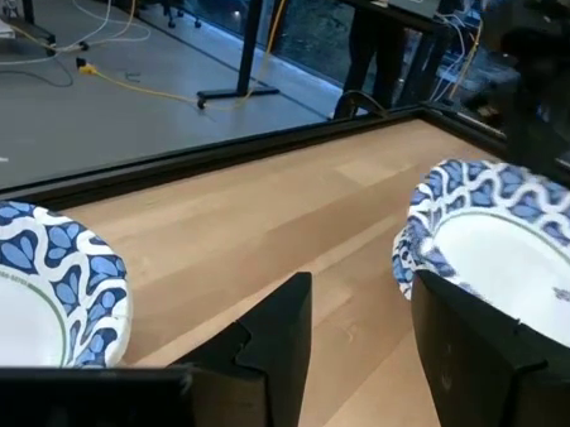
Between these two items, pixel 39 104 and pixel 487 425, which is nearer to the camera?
pixel 487 425

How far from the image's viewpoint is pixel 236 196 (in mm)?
376

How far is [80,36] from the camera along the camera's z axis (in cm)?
303.5

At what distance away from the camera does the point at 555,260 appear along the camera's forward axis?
29.2 cm

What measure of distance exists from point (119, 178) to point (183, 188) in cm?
5.2

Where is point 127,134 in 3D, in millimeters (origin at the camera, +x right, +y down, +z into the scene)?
(-767, -386, 2082)

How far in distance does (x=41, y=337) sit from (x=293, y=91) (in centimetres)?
317.4

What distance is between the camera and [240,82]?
9.340 ft

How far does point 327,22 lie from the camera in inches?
128.79

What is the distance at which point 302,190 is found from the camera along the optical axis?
414 millimetres

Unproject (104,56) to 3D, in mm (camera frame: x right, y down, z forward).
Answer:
(-1210, -1060, 2886)

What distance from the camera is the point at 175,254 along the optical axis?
29.8 cm

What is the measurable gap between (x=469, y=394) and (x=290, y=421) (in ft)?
0.114

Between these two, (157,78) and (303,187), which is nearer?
(303,187)

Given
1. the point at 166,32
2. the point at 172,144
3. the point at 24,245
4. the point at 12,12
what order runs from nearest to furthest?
the point at 24,245, the point at 172,144, the point at 12,12, the point at 166,32

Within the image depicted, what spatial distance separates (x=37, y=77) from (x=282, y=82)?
1662mm

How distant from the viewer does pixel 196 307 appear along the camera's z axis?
26.2cm

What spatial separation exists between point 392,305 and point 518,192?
13.9 centimetres

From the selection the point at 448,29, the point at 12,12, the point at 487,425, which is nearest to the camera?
the point at 487,425

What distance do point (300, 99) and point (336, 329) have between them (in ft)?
9.859

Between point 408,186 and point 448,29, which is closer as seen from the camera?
point 408,186

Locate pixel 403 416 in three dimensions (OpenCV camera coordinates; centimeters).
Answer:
(6.8, 11.7, 22.6)

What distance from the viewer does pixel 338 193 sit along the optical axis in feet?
1.388
